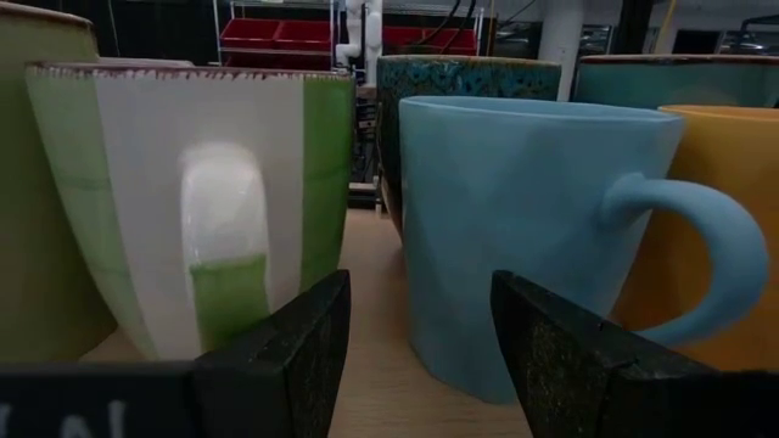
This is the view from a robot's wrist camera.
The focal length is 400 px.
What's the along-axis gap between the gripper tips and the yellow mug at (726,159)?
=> 2.5 centimeters
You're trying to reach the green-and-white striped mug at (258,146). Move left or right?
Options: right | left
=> left
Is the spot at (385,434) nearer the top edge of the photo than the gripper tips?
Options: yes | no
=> no
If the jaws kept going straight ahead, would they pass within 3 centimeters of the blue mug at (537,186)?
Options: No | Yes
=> No
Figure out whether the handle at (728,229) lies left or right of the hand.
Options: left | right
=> right
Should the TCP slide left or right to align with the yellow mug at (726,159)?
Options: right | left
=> right
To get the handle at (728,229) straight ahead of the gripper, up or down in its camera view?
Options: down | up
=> up
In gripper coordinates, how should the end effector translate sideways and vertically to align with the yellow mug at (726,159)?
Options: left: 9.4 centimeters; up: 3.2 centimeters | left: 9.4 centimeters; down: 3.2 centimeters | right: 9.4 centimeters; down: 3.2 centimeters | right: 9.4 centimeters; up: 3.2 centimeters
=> right: 9.4 centimeters; up: 3.2 centimeters
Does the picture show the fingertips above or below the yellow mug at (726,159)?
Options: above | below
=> below
